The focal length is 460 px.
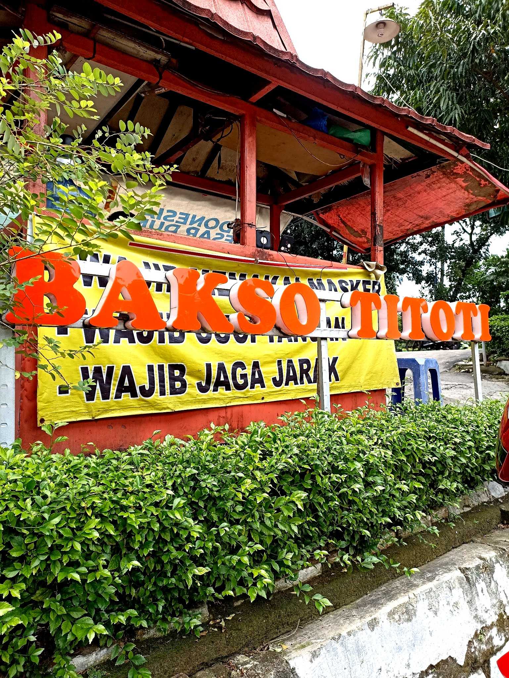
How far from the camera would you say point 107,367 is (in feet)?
11.6

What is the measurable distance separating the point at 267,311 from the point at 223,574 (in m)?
1.93

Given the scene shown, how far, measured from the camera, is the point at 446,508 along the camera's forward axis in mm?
3363

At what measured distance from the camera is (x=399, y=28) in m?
7.85

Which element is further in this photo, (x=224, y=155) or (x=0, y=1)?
(x=224, y=155)

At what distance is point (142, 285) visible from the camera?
3020 millimetres

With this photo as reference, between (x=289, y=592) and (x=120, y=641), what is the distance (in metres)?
0.87

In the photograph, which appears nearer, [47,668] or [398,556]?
[47,668]

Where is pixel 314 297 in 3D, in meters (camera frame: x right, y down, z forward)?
(0.48, -0.33, 3.72)

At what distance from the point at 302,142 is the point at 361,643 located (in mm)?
5172

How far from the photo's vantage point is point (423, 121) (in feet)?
16.1

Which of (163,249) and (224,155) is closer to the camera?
(163,249)

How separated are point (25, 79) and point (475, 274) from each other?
54.7 feet

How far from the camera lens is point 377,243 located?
5.64 m

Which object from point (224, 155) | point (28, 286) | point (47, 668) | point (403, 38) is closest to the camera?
point (47, 668)

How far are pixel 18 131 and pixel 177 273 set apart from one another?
4.16 feet

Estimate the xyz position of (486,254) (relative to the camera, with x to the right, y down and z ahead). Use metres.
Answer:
(10.04, -3.66, 19.89)

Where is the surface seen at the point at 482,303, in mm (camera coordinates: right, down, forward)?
(8505, -1338, 17172)

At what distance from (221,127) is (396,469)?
4038 millimetres

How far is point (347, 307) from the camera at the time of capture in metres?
4.10

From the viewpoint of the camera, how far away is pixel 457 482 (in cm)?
339

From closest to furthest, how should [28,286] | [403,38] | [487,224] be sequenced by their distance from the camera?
[28,286] → [403,38] → [487,224]

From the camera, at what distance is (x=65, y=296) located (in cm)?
265
